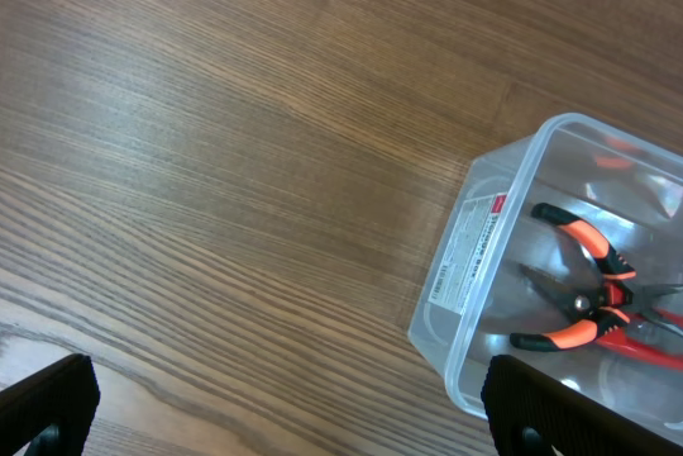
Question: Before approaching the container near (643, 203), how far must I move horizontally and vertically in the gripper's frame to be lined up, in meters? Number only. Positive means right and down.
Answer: 0.297, 0.059

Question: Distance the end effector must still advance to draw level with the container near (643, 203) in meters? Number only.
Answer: 0.250

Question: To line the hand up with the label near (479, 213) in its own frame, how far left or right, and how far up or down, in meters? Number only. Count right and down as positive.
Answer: 0.122, 0.036

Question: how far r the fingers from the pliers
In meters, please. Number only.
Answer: 0.334

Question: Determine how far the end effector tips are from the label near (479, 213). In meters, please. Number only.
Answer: 0.215

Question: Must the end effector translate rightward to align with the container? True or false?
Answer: true

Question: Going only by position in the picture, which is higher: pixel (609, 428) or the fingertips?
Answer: the fingertips

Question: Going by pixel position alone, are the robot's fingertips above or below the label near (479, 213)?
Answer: below

